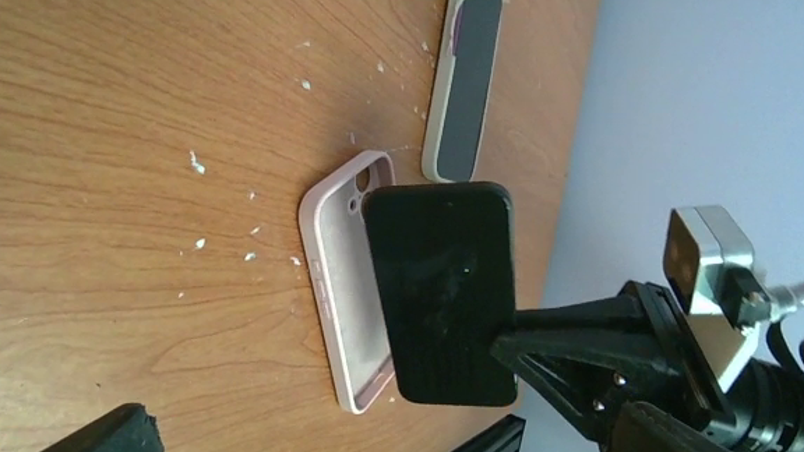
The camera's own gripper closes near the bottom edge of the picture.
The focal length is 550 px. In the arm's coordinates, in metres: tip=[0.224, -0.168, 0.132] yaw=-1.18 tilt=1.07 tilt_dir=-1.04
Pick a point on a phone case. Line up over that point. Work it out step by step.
Phone case: at (332, 228)
Where the gripper would land: (1, 296)
Offset right in the image: about 0.158 m
Offset up in the image: about -0.021 m (as if seen from straight overhead; perspective puts the point's pixel above the landing spot)
Image right, in the arm's axes = (cos(yaw), sin(yaw)) = (cos(-1.18), sin(-1.18)) = (0.381, -0.925)
Image up, in the arm's axes = (-sin(yaw), cos(yaw)) = (0.925, 0.381)
Move = offset right * image right + offset up * image up = 0.158 * (0.381, -0.925) + (-0.021) * (0.925, 0.381) = (0.041, -0.154) m
New position = tip + move = (0.224, -0.168) + (0.041, -0.154) = (0.265, -0.322) m
Distance to move = sqrt(0.041^2 + (-0.154)^2) = 0.159 m
Lined up to begin with (within 0.02 m)? 0.159 >= 0.02, so no
